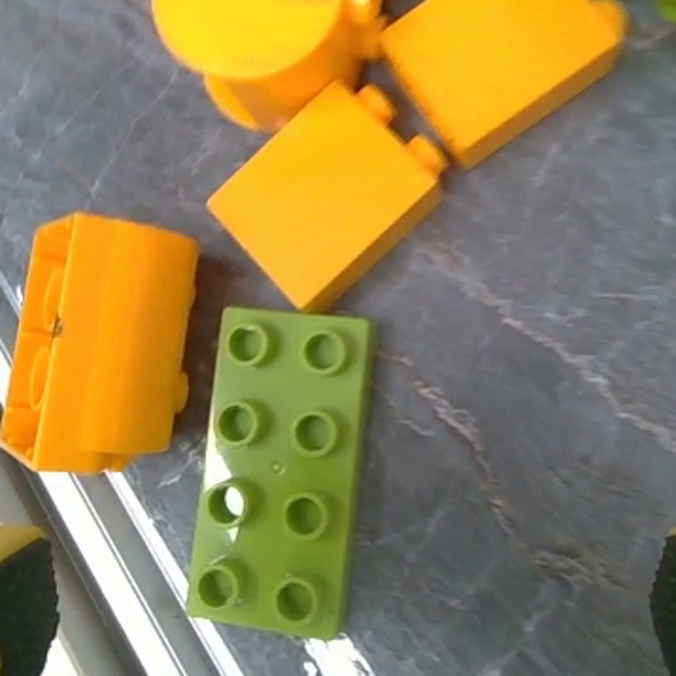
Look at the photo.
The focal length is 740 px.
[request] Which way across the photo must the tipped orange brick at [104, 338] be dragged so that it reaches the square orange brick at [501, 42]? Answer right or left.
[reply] right
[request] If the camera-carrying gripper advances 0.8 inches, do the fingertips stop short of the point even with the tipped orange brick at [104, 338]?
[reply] yes
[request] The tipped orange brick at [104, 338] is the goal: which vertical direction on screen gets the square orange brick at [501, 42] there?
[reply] down
